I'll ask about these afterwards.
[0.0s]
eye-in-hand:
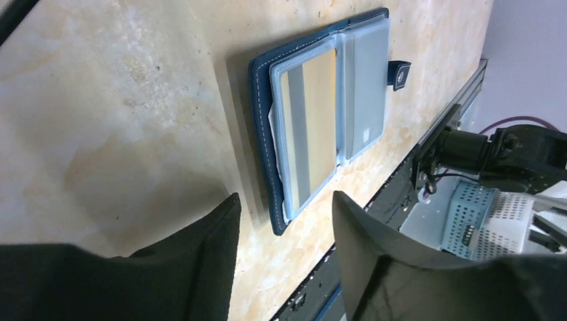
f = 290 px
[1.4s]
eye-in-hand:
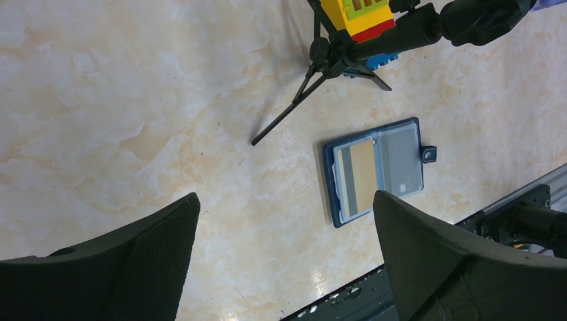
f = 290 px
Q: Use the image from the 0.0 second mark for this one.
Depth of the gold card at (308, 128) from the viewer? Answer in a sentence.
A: Judging by eye, the gold card at (308, 128) is 0.166 meters from the camera.
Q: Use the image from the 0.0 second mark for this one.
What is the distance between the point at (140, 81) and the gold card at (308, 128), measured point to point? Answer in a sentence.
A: The actual distance between the point at (140, 81) and the gold card at (308, 128) is close to 0.091 meters.
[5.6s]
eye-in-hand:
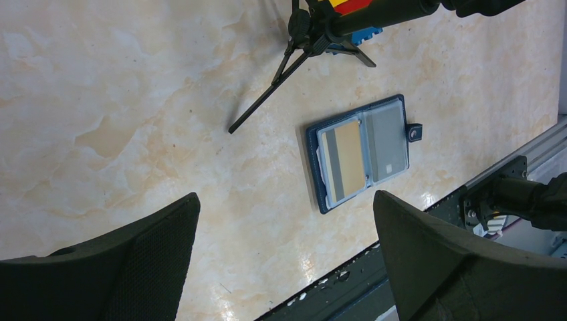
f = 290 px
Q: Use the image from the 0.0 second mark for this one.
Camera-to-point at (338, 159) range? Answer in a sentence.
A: In camera coordinates, the point at (338, 159) has a depth of 0.217 meters.
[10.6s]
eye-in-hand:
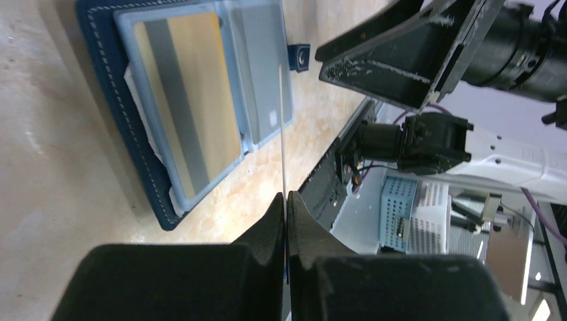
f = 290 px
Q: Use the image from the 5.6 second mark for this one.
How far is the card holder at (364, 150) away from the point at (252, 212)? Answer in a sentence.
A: The Euclidean distance from the card holder at (364, 150) to the point at (252, 212) measures 0.151 meters.
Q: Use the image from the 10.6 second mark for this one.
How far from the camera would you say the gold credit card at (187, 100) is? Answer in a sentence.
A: Seen from the camera, the gold credit card at (187, 100) lies at a depth of 0.140 meters.
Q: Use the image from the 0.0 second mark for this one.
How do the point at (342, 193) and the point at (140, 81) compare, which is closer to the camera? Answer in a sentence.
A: Measured from the camera, the closer of the point at (342, 193) and the point at (140, 81) is the point at (140, 81).
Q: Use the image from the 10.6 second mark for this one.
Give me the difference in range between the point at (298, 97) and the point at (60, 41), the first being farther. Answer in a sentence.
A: The camera's distance to the point at (298, 97) is greater than its distance to the point at (60, 41) by 0.175 meters.
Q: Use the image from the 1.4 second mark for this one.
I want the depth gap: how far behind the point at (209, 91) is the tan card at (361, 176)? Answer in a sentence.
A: Measured from the camera, the tan card at (361, 176) sits behind the point at (209, 91) by 0.072 meters.
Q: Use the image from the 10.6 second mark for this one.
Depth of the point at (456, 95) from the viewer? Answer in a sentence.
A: The distance between the lens and the point at (456, 95) is 0.659 meters.
